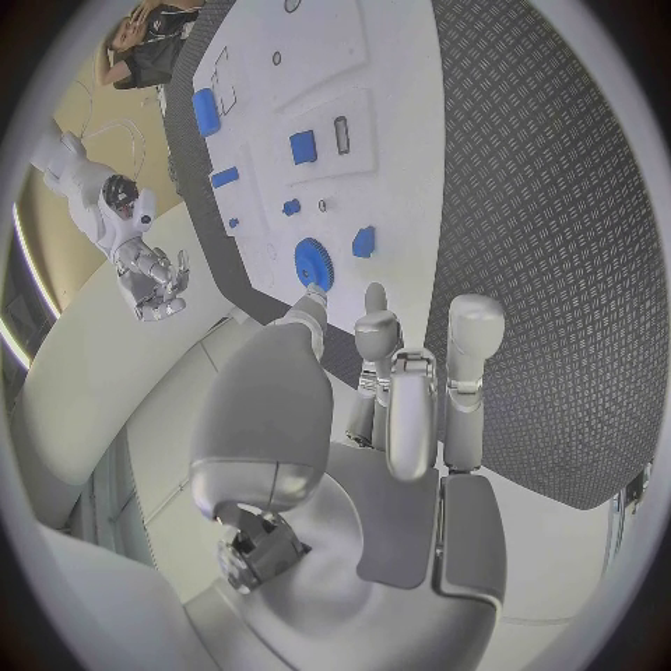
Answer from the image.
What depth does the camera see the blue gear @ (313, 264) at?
It's roughly 20.8 centimeters from the lens.
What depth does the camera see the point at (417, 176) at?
It's roughly 11.1 centimeters from the lens.
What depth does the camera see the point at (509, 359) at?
It's roughly 13.1 centimeters from the lens.
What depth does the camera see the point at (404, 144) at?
It's roughly 10.2 centimeters from the lens.
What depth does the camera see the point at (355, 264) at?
It's roughly 19.5 centimeters from the lens.
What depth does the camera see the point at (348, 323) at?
It's roughly 25.7 centimeters from the lens.
